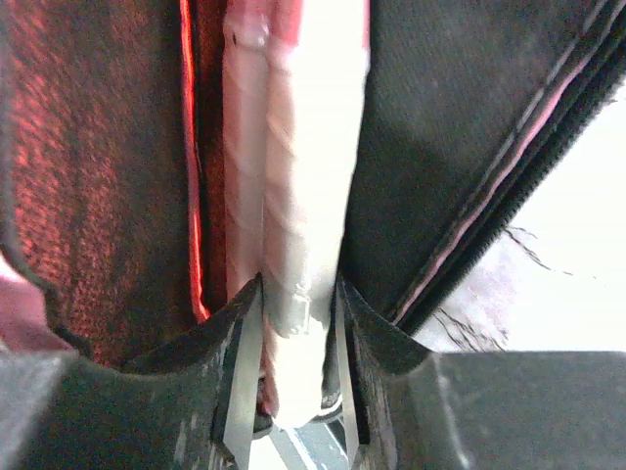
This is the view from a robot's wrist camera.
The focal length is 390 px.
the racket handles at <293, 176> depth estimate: 10.9 centimetres
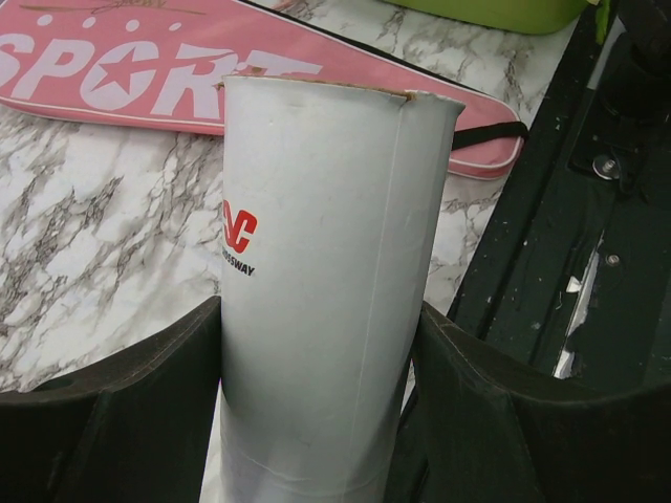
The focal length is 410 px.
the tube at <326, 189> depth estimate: 9.2 centimetres
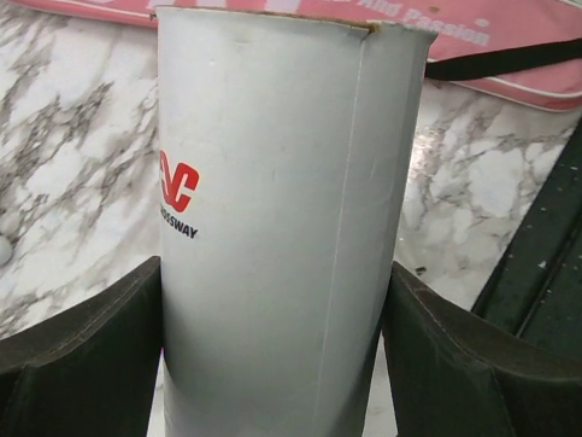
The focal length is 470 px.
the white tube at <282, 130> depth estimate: 8.9 centimetres
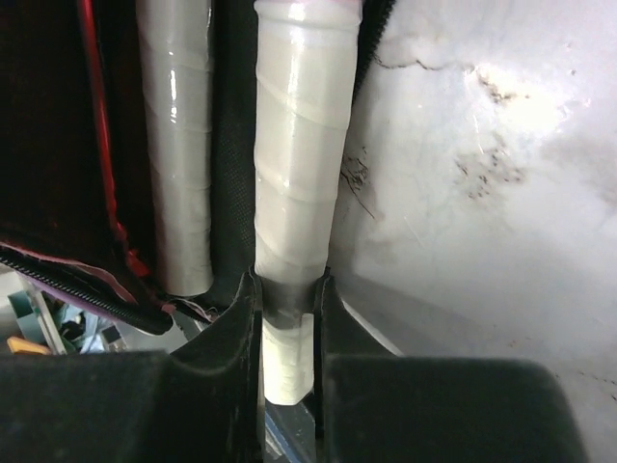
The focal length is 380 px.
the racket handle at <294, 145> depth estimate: 10.4 centimetres
